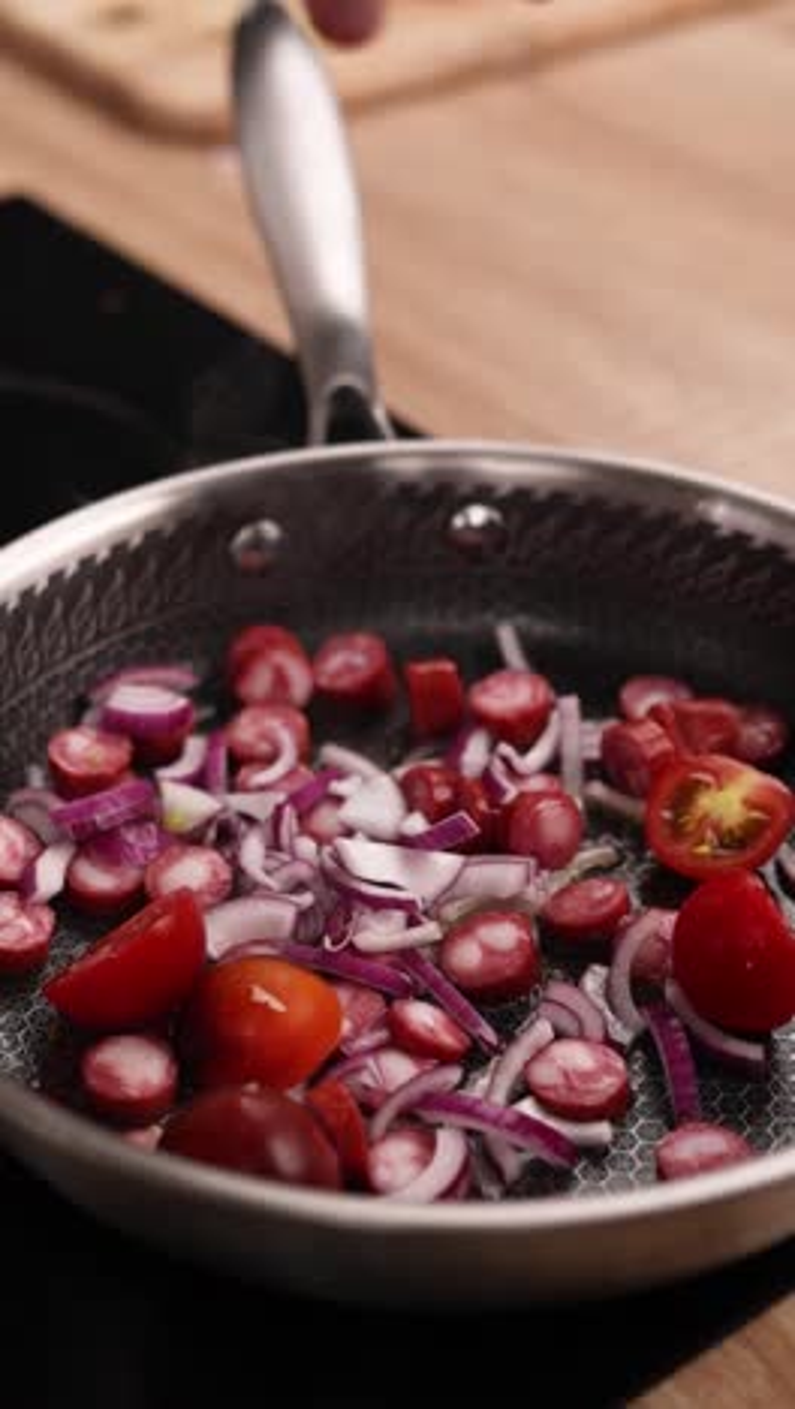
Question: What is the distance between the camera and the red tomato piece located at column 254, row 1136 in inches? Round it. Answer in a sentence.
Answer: The red tomato piece located at column 254, row 1136 appears at a camera distance of 24 inches.

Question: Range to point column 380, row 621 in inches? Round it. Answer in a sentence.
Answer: From where the picture was taken, point column 380, row 621 is about 33 inches away.

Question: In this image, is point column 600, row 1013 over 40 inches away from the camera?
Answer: no

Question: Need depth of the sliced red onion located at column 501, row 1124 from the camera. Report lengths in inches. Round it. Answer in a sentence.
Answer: From the viewpoint of this photo, the sliced red onion located at column 501, row 1124 is 26 inches away.

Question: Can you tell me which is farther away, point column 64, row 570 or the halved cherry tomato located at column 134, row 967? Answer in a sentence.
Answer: In this photo, of point column 64, row 570 and the halved cherry tomato located at column 134, row 967, the more distant one is point column 64, row 570.

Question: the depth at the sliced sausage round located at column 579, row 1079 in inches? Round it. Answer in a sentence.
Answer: The camera is separated from the sliced sausage round located at column 579, row 1079 by 27 inches.

